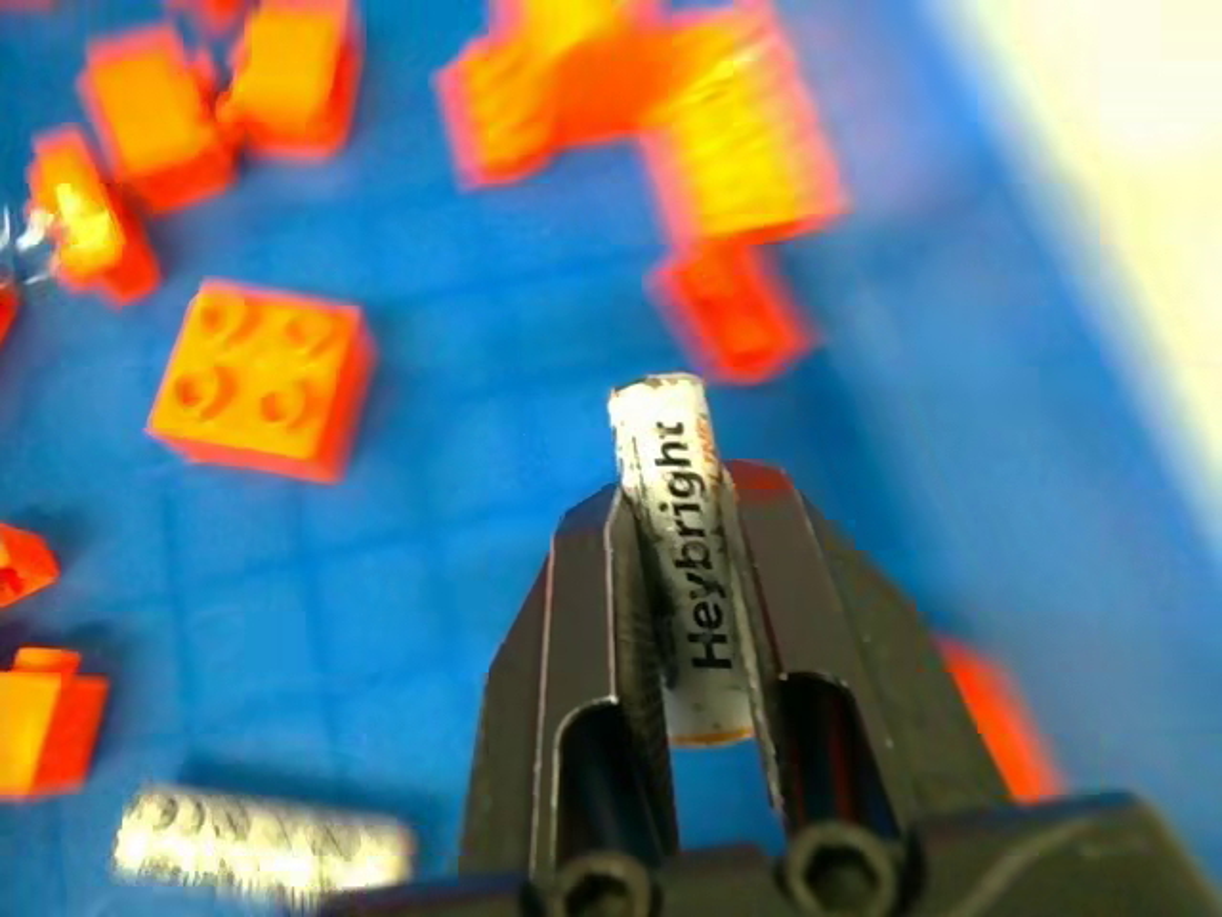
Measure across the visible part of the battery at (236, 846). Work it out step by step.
Real span ≈ 4.8 cm
Edge pixels: (118, 829), (411, 873)
Span in the image = √((411 - 118)² + (873 - 829)²) = 296 px
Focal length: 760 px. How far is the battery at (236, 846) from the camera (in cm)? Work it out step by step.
Distance from the camera = focal length · real span / span in the image = 760 · 4.8 / 296 = 12.3 cm
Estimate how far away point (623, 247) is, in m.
0.169
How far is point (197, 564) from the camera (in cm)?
14.5
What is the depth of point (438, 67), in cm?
17.8
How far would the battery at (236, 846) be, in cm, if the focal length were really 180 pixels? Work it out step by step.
Distance from the camera = focal length · real span / span in the image = 180 · 4.8 / 296 = 2.9 cm
